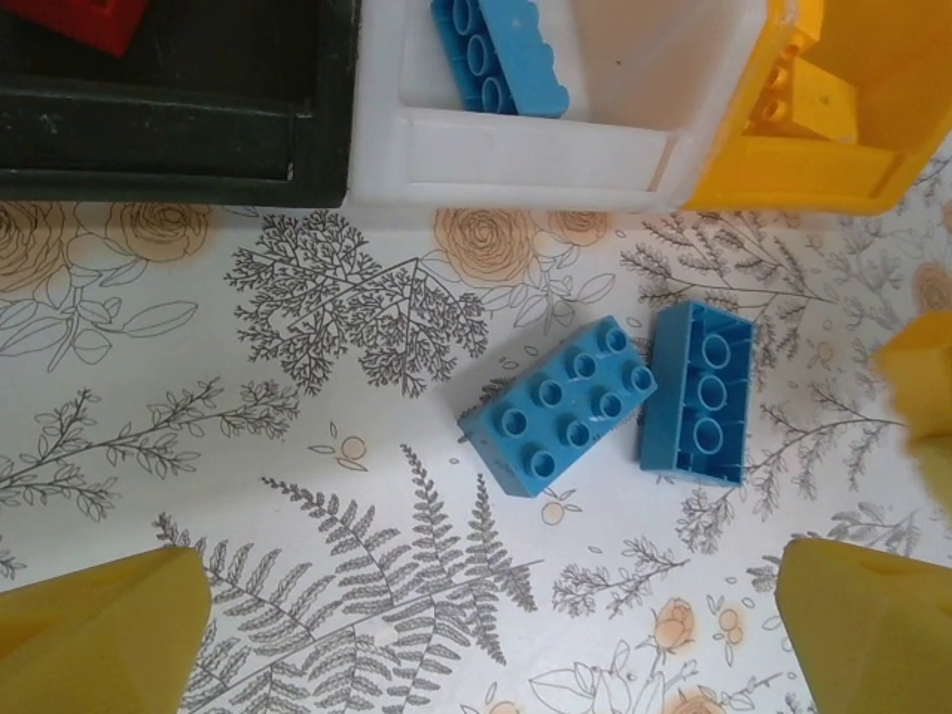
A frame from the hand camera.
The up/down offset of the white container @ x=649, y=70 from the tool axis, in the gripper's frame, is 7.4 centimeters up.
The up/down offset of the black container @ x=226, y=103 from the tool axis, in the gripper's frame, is 6.6 centimeters up.
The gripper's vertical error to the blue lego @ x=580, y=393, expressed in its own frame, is 2.3 centimeters down.
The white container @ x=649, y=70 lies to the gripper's right.
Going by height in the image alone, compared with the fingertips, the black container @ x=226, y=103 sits higher.
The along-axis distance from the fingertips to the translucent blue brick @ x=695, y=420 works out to 10.8 centimeters.
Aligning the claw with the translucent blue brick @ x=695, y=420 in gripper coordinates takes 7.5 centimeters right and 3.9 centimeters down.
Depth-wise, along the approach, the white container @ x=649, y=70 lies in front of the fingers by 16.2 centimeters.
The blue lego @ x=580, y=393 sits 10.7 centimeters from the gripper's fingertips.
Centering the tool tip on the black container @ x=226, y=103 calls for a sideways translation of 6.5 centimeters left.
